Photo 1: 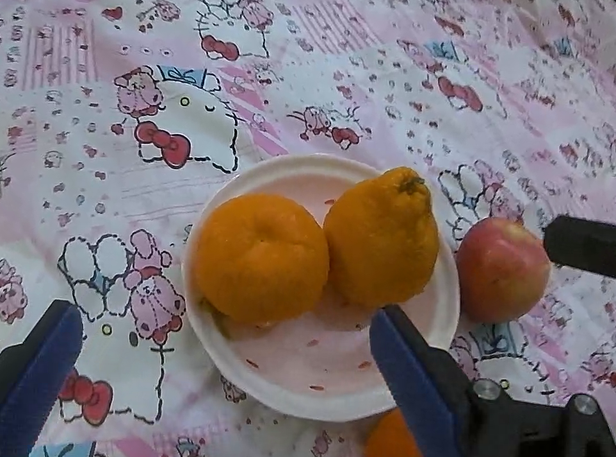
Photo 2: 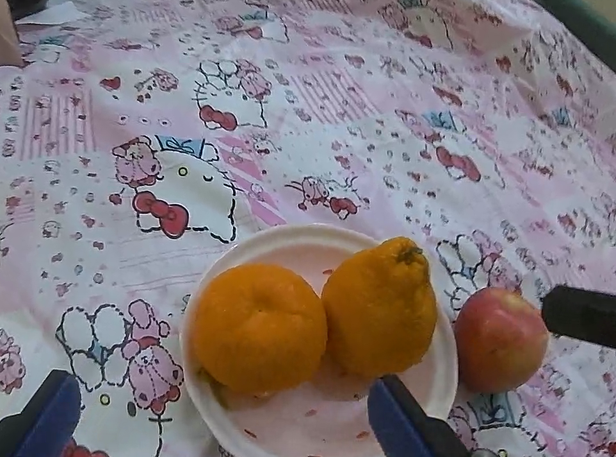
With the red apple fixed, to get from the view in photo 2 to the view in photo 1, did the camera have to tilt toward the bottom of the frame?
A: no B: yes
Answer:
B
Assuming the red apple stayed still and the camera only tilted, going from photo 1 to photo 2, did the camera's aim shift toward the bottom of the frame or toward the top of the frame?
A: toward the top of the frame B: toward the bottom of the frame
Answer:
A
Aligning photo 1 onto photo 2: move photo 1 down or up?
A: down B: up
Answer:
A
